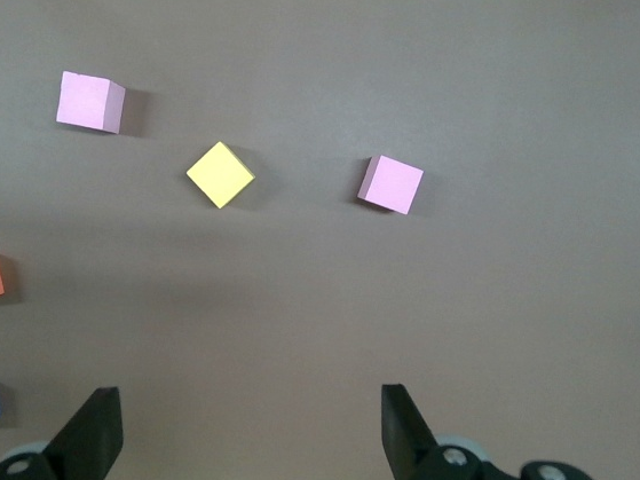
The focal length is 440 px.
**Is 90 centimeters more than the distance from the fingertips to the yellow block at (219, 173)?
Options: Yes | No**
Yes

